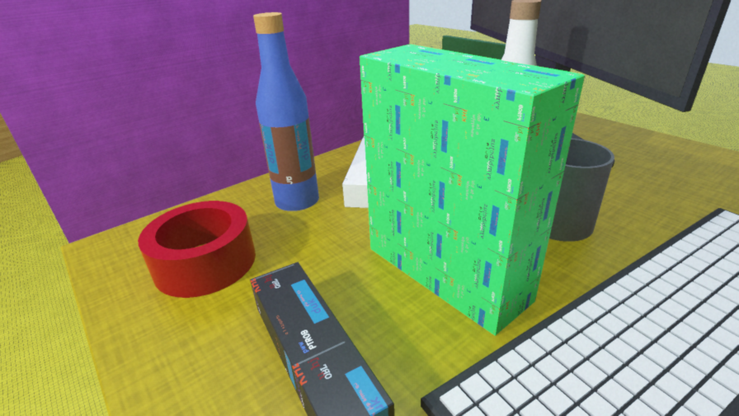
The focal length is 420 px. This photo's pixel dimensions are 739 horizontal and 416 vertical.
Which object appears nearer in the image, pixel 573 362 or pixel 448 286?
pixel 573 362

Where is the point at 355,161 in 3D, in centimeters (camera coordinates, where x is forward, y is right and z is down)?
(58.7, -2.0, -6.5)

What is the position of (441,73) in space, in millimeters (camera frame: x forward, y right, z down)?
(301, 51, -96)

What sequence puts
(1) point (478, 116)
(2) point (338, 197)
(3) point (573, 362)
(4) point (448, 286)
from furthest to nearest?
(2) point (338, 197)
(4) point (448, 286)
(3) point (573, 362)
(1) point (478, 116)

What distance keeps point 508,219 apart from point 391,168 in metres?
0.125

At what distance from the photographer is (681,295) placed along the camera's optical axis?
1.212ft

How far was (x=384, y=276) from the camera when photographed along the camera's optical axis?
1.421 feet

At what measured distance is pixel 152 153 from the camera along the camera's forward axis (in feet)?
2.657

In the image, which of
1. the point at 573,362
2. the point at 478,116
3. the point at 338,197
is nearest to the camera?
the point at 478,116

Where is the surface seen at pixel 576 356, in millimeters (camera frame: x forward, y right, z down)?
(320, 157, 113)

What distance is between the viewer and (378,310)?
393 mm

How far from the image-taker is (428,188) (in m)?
0.357

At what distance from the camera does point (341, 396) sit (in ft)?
0.910

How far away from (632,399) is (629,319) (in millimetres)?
76

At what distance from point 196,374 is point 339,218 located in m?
0.246

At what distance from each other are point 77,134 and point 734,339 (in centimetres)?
90.4

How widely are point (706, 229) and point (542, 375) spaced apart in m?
0.286

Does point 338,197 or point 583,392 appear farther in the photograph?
point 338,197

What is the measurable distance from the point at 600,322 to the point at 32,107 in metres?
0.832

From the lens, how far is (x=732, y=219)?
461mm

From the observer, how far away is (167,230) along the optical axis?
0.456 metres

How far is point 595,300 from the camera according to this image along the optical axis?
14.50 inches

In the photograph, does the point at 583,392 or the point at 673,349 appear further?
the point at 673,349
